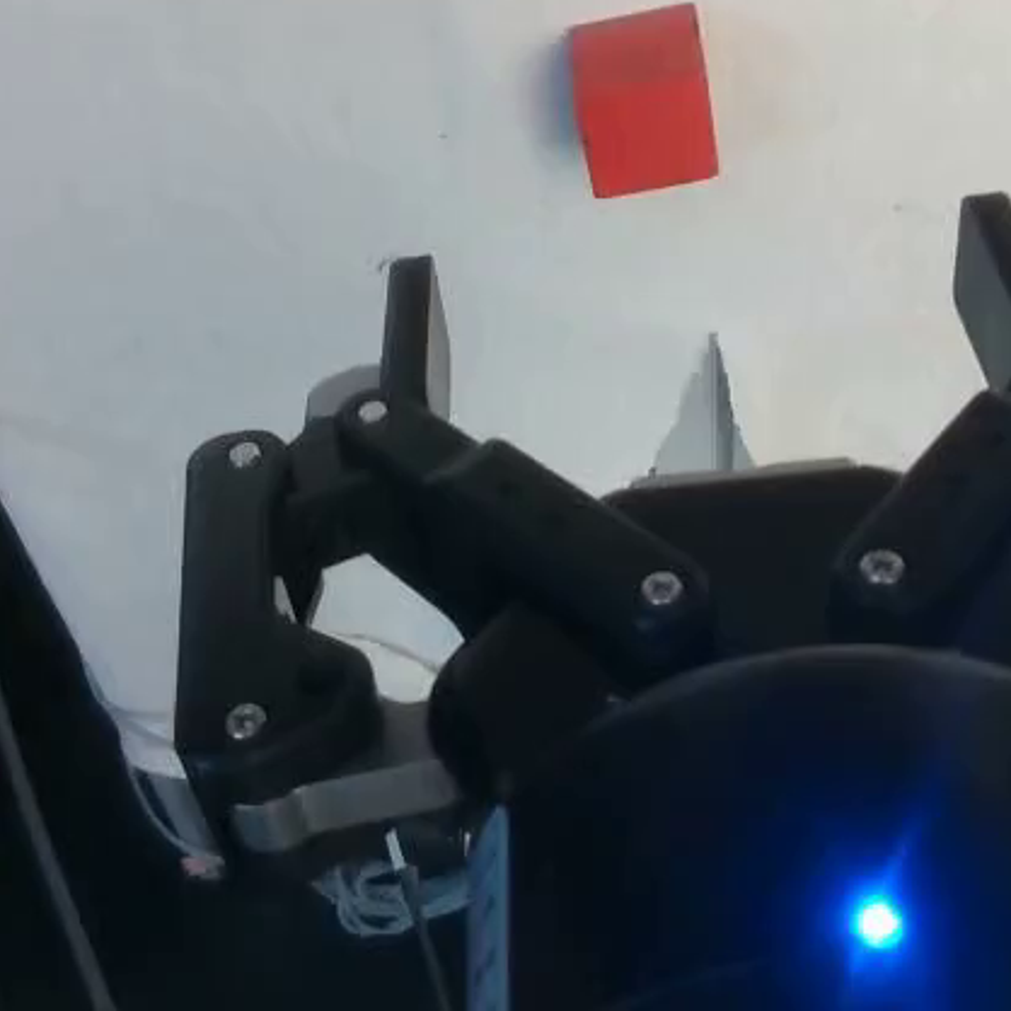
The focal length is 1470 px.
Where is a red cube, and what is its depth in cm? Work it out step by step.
Location: (646, 100)
Endpoints: (628, 17), (656, 187)
Span in pixels = sqrt((656 - 628)**2 + (187 - 17)**2) = 172 px
Real span ~ 6.4 cm
Distance from the camera = focal length * real span / span in pixels = 1470 * 6.4 / 172 = 54.7 cm
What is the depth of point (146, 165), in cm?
62.3
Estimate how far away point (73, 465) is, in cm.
76.1
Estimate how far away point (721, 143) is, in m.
0.61
